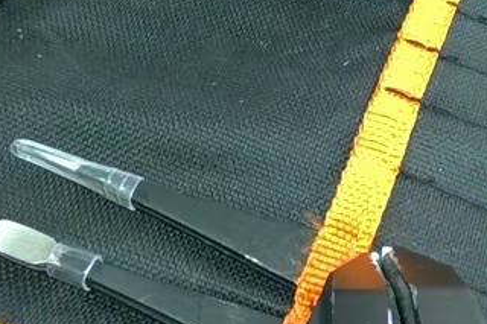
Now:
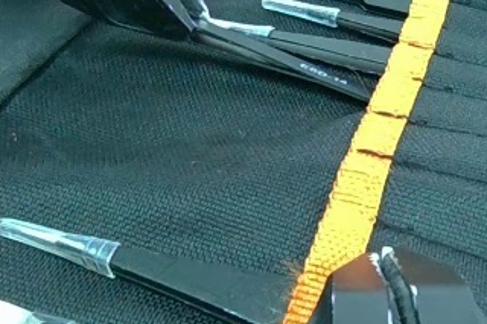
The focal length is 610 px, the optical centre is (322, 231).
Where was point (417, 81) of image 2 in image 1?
[452, 6]
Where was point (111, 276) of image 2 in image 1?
[132, 208]
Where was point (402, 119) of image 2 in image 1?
[433, 53]
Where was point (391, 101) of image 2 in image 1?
[424, 28]
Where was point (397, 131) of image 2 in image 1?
[428, 68]
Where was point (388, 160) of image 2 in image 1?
[417, 104]
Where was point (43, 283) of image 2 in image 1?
[65, 213]
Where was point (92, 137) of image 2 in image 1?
[106, 44]
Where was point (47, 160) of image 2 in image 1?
[60, 69]
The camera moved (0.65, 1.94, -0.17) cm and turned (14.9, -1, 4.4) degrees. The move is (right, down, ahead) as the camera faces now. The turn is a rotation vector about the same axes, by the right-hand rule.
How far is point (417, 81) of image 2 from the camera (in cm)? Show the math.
Same point in image 1: (452, 6)
Lens distortion: small
Without the rotation = (452, 6) rotated by (-14.9, 1, -4.4) degrees = (444, 164)
Shift in y = 164 - 81 = 83 px
Pixels from centre = 164 - 231 = -67 px
Depth = (focal length · move down - pixels from centre · move ahead) / shift = (610 · 1.94 - (-67) · (-0.17)) / 83 = (1183.4 - 11.39) / 83 = 1172.01 / 83 = 14.1 cm
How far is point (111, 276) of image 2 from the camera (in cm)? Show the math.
Same point in image 1: (132, 208)
Lens distortion: small
Without the rotation = (132, 208) rotated by (-14.9, 1, -4.4) degrees = (144, 383)
Shift in y = 383 - 276 = 107 px
Pixels from centre = 383 - 231 = 152 px
Depth = (focal length · move down - pixels from centre · move ahead) / shift = (610 · 1.94 - 152 · (-0.17)) / 107 = (1183.4 - (-25.84)) / 107 = 1209.24 / 107 = 11.3 cm
